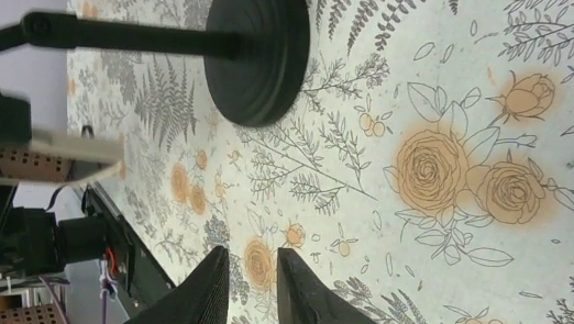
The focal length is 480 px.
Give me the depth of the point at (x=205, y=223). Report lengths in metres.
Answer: 0.430
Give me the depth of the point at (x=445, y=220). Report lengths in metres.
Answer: 0.231
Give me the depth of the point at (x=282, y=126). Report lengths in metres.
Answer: 0.327
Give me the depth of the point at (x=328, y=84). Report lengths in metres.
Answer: 0.289
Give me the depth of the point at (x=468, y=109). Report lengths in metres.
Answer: 0.219
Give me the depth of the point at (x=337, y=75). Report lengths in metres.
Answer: 0.283
